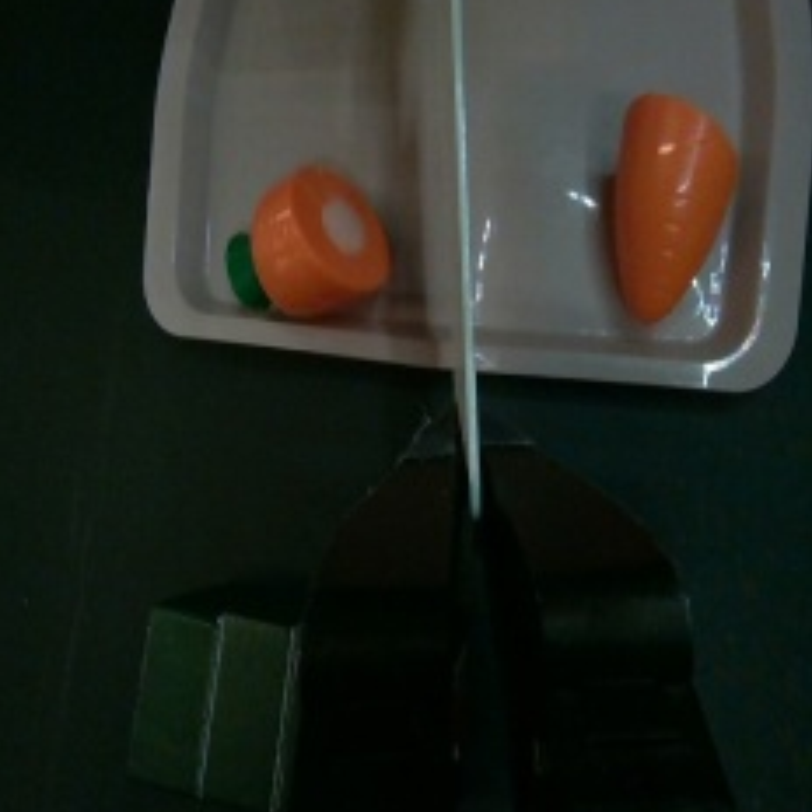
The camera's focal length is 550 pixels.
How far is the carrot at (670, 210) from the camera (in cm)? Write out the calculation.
Physical size ≈ 3.3 cm
Opposite edges: (612, 202), (723, 219)
Size in the image = √((723 − 612)² + (219 − 202)²) = 112 px
Depth = focal length × physical size ÷ size in the image = 550 × 3.3 ÷ 112 = 16.2 cm
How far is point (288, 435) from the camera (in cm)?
19.8
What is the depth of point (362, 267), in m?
0.18
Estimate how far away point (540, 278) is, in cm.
18.9
